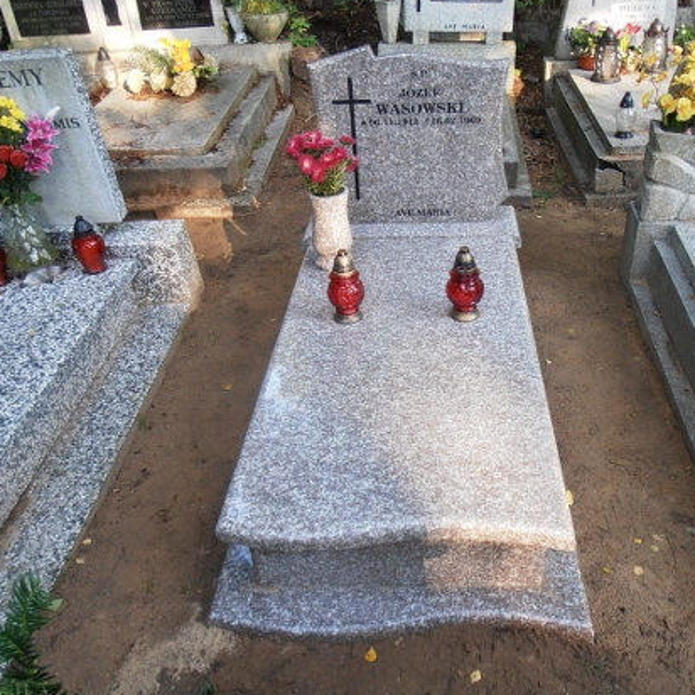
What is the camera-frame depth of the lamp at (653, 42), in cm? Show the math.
Opposite edges: (655, 18), (655, 73)
Actual span across the view ≈ 33.2 cm
Span in the image = 73 - 18 = 55 px
Focal length ≈ 750 px
Depth = focal length × actual span / span in the image = 750 × 33.2 / 55 = 452.7 cm
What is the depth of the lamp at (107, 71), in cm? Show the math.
Opposite edges: (99, 48), (114, 89)
Actual span across the view ≈ 27.2 cm
Span in the image = √((114 - 99)² + (89 - 48)²) = 44 px
Depth = focal length × actual span / span in the image = 750 × 27.2 / 44 = 463.6 cm
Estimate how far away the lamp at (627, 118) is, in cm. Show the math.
Opposite edges: (626, 91), (625, 139)
Actual span across the view ≈ 23.3 cm
Span in the image = √((626 - 625)² + (139 - 91)²) = 48 px
Depth = focal length × actual span / span in the image = 750 × 23.3 / 48 = 364.1 cm
